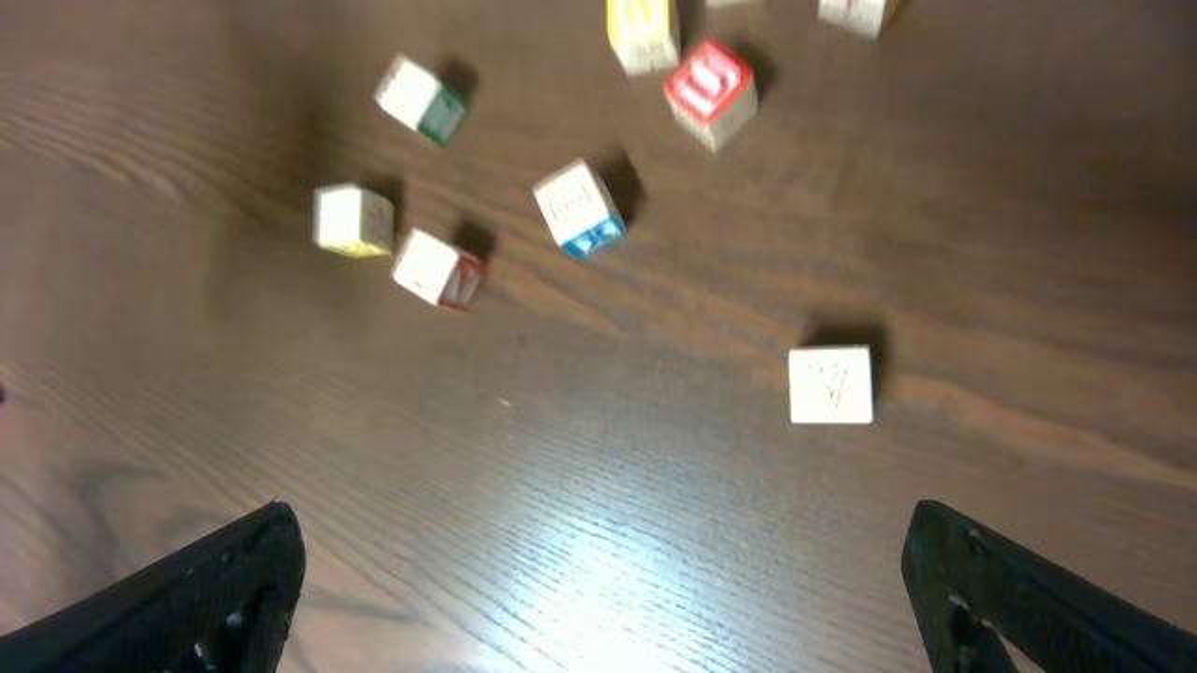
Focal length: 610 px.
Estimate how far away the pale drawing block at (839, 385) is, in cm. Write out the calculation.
Physical size: about 3.1 cm
Endpoints: (790, 385), (870, 385)
Size in the image = 870 - 790 = 80 px
Depth = focal length * physical size / size in the image = 610 * 3.1 / 80 = 23.6 cm
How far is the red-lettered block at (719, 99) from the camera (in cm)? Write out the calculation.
Physical size: about 4.0 cm
Endpoints: (683, 63), (744, 124)
Size in the image = sqrt((744 - 683)^2 + (124 - 63)^2) = 86 px
Depth = focal length * physical size / size in the image = 610 * 4.0 / 86 = 28.4 cm
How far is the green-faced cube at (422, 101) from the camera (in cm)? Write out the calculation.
Physical size: about 4.5 cm
Endpoints: (384, 77), (456, 123)
Size in the image = sqrt((456 - 384)^2 + (123 - 77)^2) = 85 px
Depth = focal length * physical size / size in the image = 610 * 4.5 / 85 = 32.3 cm
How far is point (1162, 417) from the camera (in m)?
0.23
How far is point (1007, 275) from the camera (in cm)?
25.0
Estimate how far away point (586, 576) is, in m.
0.30
